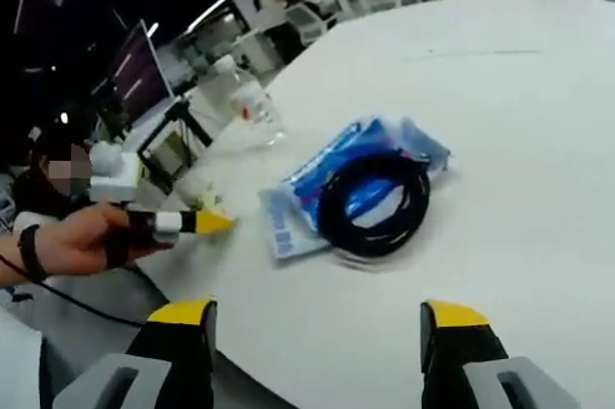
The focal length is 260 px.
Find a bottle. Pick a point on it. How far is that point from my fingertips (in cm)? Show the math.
Where the fingertips would meet: at (332, 286), depth: about 12.8 cm
Bottle: at (251, 101), depth: about 41.8 cm
Ahead = object depth - fingertip depth = 41.8 - 12.8 = 29.0 cm
Right of the fingertips: about -11.0 cm
Down from the fingertips: about -18.4 cm
Straight-line distance = sqrt(ahead^2 + right^2 + down^2) = sqrt(29.0^2 + (-11.0)^2 + (-18.4)^2) = 36.1 cm
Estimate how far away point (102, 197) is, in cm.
23.8
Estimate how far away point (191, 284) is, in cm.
31.2
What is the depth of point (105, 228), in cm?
22.6
